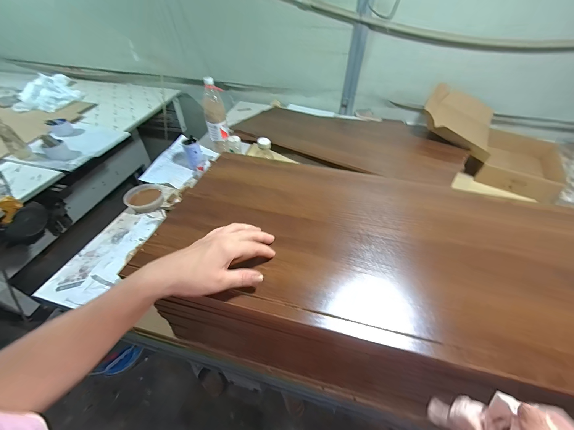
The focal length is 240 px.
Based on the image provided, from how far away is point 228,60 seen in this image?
1591mm

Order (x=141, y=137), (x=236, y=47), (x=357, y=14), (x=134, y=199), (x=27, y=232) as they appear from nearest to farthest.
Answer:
1. (x=134, y=199)
2. (x=27, y=232)
3. (x=357, y=14)
4. (x=236, y=47)
5. (x=141, y=137)

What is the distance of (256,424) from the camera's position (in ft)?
3.625

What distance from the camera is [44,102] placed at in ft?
4.696

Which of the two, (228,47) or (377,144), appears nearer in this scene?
(377,144)

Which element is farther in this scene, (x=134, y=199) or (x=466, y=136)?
(x=466, y=136)

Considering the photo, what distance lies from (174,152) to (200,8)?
917 mm

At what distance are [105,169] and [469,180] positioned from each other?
82.38 inches

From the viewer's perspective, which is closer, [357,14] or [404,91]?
[357,14]

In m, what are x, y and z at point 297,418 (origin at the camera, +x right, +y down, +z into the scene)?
(0.047, 0.951, 1.143)

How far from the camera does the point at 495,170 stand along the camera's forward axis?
37.99 inches

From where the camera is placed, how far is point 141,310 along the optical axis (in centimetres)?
28.3

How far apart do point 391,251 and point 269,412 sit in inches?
45.97

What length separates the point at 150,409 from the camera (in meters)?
1.166

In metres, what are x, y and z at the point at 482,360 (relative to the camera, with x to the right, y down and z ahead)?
(0.236, 0.176, 0.295)

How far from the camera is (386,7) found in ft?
3.500

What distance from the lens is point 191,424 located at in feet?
3.741

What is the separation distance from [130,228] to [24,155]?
69.8 cm

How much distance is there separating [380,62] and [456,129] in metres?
0.519

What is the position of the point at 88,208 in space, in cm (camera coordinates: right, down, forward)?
(-132.4, -4.2, 163.4)

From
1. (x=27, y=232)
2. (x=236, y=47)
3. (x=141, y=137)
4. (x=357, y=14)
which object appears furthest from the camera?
(x=141, y=137)

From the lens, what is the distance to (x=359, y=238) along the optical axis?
410 mm

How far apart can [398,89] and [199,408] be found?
1.900 metres
